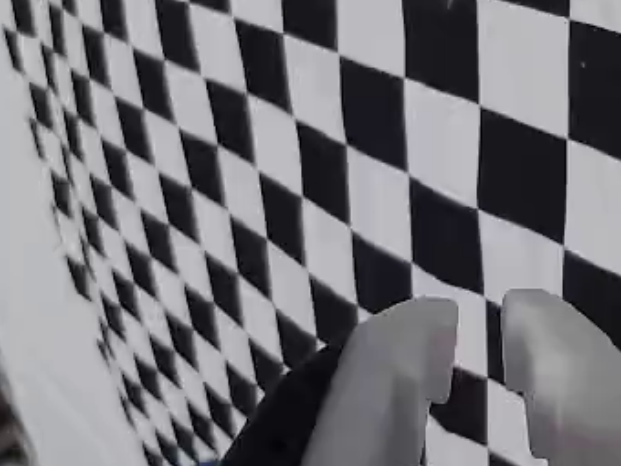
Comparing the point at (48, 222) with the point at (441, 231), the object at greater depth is the point at (48, 222).
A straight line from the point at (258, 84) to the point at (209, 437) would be 17 cm long.
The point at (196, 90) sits 26 cm from the camera.
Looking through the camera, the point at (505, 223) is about 18 cm away.
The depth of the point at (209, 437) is 36 cm.
